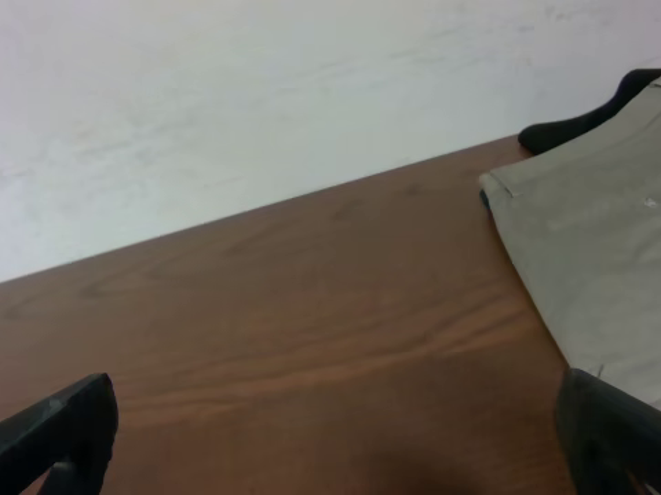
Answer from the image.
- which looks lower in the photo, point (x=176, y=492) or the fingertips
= point (x=176, y=492)
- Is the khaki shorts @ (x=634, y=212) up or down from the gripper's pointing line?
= down
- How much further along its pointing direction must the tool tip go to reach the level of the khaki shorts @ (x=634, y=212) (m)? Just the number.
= 0.236
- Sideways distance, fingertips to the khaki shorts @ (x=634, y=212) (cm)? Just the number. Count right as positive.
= 22.0
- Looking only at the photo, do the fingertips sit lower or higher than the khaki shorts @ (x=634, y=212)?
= lower
